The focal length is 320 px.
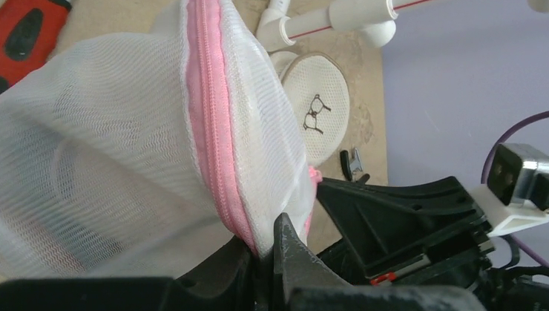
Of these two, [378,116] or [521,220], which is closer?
[521,220]

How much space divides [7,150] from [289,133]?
11.2cm

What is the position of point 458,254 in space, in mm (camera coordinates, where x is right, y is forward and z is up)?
(136, 228, -74)

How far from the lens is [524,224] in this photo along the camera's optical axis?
0.731ft

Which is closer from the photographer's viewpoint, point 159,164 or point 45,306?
point 45,306

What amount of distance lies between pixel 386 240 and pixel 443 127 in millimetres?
530

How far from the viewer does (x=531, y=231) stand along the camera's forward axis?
1.954 feet

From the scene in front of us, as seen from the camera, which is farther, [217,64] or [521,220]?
[521,220]

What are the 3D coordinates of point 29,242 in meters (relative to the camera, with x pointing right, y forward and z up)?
(-0.102, 0.135, -0.036)

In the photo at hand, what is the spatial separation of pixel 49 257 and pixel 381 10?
0.31m

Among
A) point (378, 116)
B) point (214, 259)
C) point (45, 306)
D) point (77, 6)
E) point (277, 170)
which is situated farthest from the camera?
point (378, 116)

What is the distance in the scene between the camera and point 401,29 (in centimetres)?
71.7

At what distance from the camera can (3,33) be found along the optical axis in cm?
20.9

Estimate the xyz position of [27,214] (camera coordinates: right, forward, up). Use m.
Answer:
(-0.102, 0.134, -0.024)

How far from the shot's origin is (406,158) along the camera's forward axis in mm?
742

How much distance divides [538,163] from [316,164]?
274mm

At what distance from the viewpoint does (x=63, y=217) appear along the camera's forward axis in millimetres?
132

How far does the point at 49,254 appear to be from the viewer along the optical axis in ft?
0.45

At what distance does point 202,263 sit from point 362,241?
20.1 centimetres

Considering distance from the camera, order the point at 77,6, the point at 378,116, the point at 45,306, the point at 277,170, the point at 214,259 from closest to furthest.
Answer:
1. the point at 45,306
2. the point at 214,259
3. the point at 277,170
4. the point at 77,6
5. the point at 378,116

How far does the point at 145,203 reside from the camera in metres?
0.12

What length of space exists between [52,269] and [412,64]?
2.455ft

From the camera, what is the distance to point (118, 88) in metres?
0.11
